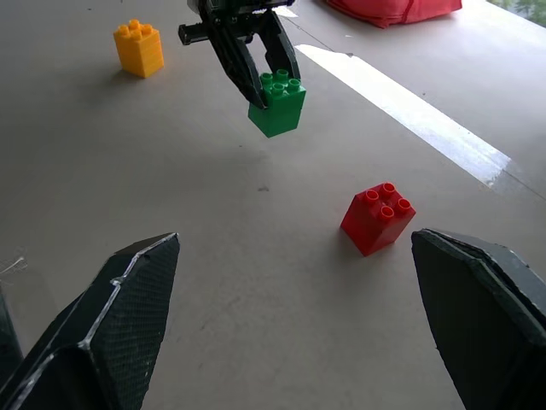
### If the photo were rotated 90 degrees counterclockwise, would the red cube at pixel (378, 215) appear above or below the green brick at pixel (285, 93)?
Above

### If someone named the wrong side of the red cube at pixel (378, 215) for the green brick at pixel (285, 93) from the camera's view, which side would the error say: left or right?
Right

